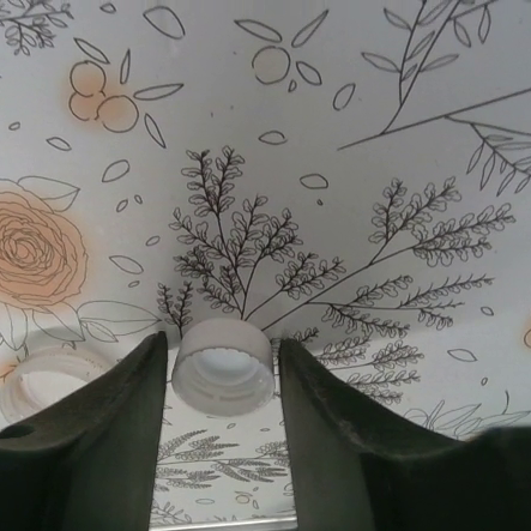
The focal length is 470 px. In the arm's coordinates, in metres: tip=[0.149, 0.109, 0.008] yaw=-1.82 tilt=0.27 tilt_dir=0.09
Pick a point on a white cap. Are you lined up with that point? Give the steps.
White cap: pixel (223, 366)
Spot straight below the gripper: (222, 346)
Error right in the picture: about 0.000 m
Error up in the picture: about -0.002 m
Picture right, in the arm's axes = (cos(yaw), sin(yaw)) = (cos(-1.82), sin(-1.82)) = (-0.247, -0.969)
Picture up, in the arm's axes = (-sin(yaw), cos(yaw)) = (0.969, -0.247)
Move = error right * picture right + error up * picture up = 0.000 * (-0.247, -0.969) + (-0.002) * (0.969, -0.247) = (-0.002, 0.000) m
New position = tip + move = (0.149, 0.109) + (-0.002, 0.000) = (0.147, 0.109) m
Distance to move = sqrt((-0.002)^2 + 0.000^2) = 0.002 m
Lined up (within 0.02 m)? 0.002 < 0.02, so yes
